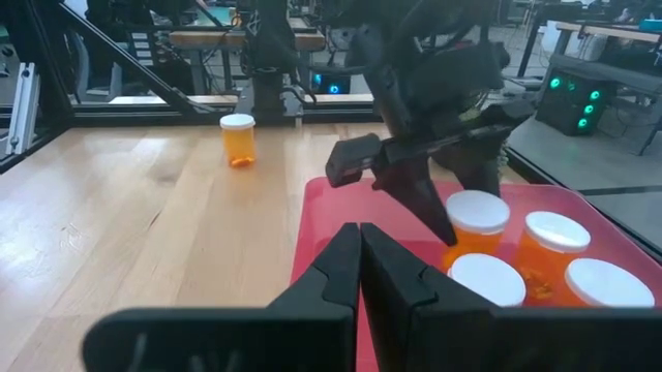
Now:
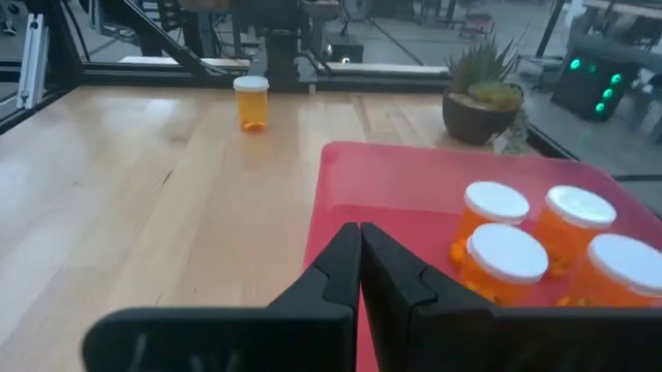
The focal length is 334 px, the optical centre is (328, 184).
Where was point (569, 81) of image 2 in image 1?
[550, 99]
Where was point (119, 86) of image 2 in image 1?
[109, 127]
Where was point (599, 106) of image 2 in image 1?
[581, 122]
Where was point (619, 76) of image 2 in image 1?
[597, 93]
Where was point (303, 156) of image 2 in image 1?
[290, 190]
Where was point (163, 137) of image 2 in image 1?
[152, 177]
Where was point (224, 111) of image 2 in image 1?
[213, 147]
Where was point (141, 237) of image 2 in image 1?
[128, 281]
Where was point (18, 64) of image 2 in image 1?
[8, 111]
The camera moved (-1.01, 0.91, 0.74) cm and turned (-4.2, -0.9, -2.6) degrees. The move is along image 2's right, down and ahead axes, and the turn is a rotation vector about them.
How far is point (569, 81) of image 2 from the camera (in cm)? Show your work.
In image 1: (550, 99)
Lens distortion: small
With the camera's turn undone = (550, 99) rotated by (4.2, 0.9, 2.6) degrees = (567, 82)
Disparity in x = 567 − 569 = -2 px, too small to triangulate
Depth by eye ≈ 312.5 cm
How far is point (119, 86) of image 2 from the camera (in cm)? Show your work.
In image 1: (109, 127)
Lens distortion: small
With the camera's turn undone = (109, 127) rotated by (4.2, 0.9, 2.6) degrees = (116, 92)
Disparity in y = 92 − 86 = 6 px, too small to triangulate
Depth by eye ≈ 55.2 cm
